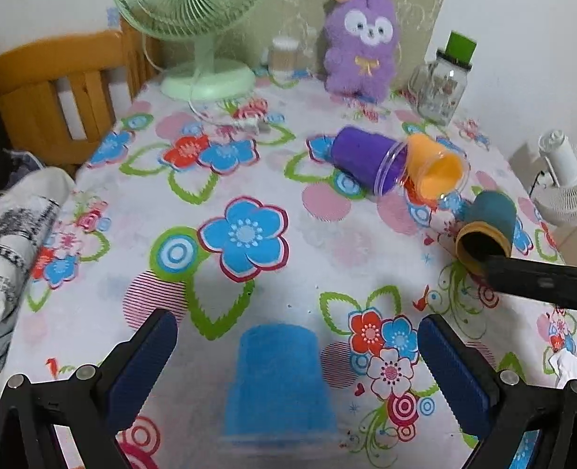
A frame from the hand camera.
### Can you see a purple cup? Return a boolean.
True

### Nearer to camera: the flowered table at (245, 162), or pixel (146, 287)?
Pixel (146, 287)

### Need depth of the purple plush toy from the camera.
About 414 mm

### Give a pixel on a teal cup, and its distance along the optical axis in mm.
(488, 226), 243 mm

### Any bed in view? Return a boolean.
False

